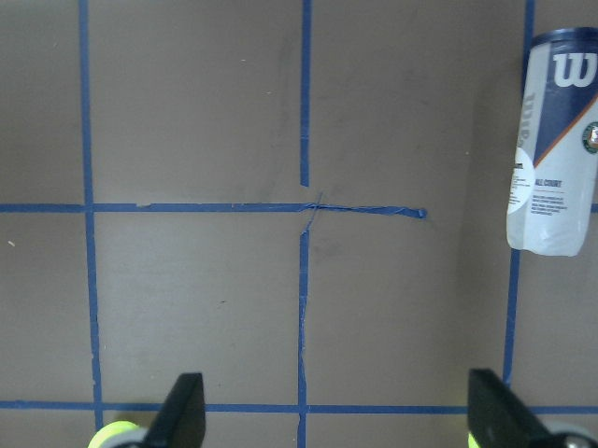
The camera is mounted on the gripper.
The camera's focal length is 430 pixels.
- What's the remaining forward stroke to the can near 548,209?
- About 10.4 in.
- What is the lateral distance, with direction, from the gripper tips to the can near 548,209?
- Right by 8.8 in.
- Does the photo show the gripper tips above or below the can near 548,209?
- Below.
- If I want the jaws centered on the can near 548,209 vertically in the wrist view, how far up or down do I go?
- Up by 1.8 in.
